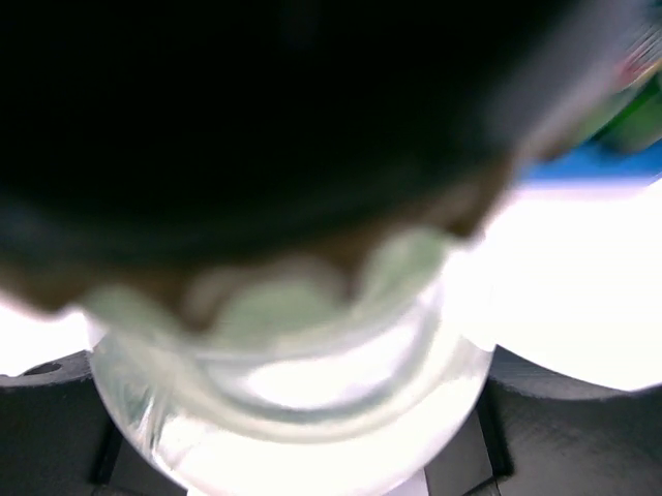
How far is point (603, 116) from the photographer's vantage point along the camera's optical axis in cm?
34.5

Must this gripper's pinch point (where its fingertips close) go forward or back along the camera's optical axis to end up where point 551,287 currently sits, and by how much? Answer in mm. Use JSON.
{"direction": "forward", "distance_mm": 218}

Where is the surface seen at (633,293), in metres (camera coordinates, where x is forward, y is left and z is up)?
(0.375, -0.285, -0.041)

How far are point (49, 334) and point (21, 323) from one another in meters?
0.023

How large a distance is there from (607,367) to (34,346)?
464mm

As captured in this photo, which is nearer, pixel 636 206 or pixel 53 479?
pixel 53 479

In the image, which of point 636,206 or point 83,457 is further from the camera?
point 636,206

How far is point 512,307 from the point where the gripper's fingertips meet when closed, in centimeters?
26.8

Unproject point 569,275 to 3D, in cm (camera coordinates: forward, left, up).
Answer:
(37.4, -22.4, -2.3)

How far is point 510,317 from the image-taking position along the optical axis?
13.84 inches

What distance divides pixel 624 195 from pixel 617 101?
5.19 inches

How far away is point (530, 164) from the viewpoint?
40.5 centimetres

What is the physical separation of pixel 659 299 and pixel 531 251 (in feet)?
0.421

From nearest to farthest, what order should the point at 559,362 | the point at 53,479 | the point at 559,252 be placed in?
1. the point at 53,479
2. the point at 559,362
3. the point at 559,252

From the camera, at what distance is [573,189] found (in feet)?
1.352

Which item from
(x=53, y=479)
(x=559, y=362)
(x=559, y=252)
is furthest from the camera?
(x=559, y=252)

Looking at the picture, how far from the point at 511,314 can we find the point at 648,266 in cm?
15.9

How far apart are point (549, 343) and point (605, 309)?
0.228 ft

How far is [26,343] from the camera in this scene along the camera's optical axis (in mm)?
300

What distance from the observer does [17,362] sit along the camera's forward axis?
29.5 centimetres

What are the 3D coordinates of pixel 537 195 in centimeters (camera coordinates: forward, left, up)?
(40.4, -20.9, 5.5)

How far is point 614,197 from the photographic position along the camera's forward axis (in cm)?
41.4

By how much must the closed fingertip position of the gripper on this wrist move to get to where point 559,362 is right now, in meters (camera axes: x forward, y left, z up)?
(0.193, -0.202, -0.078)

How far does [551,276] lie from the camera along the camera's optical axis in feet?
1.219

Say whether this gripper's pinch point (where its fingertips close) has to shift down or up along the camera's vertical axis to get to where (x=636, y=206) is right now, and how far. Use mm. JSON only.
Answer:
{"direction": "up", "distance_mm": 64}

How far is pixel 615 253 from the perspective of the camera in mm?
389

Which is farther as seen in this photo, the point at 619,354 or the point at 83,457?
the point at 619,354
